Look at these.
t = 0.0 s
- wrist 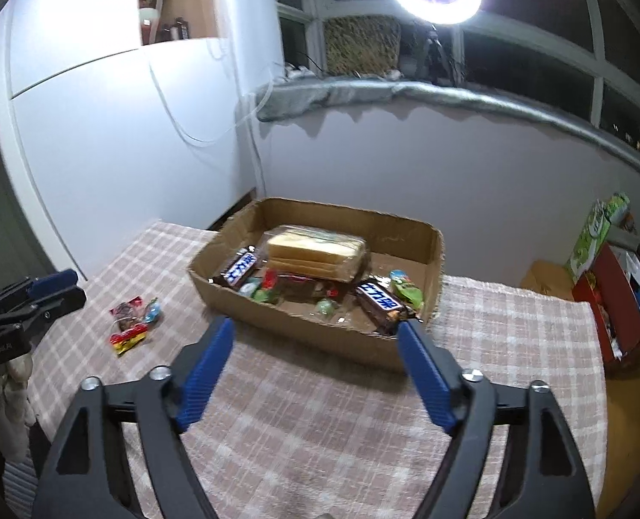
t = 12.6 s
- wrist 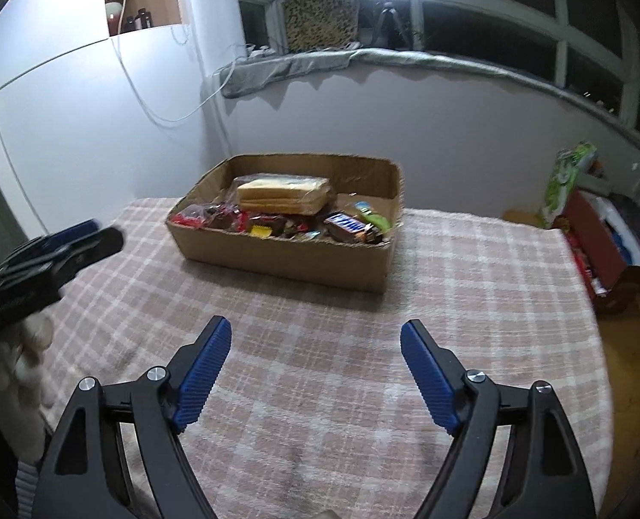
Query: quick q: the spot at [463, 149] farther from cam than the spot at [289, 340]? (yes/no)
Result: Yes
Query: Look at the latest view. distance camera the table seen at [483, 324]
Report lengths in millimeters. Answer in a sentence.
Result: The camera depth at the table seen at [483, 324] is 208 millimetres.
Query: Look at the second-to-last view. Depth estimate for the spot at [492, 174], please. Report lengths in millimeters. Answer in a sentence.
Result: The range from the camera to the spot at [492, 174] is 545 millimetres.
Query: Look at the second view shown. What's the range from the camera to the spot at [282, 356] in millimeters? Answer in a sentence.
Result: The distance between the lens and the spot at [282, 356] is 212 millimetres.
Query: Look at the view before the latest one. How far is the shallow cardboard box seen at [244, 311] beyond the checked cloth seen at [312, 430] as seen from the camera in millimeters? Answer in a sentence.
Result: Along the optical axis, the shallow cardboard box seen at [244, 311] is offset behind the checked cloth seen at [312, 430] by 62 millimetres.
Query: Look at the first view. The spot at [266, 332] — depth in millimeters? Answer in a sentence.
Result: Measured from the camera, the spot at [266, 332] is 272 millimetres away.
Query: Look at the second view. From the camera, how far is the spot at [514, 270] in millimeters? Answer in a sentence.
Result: From the lens, the spot at [514, 270] is about 243 millimetres away.
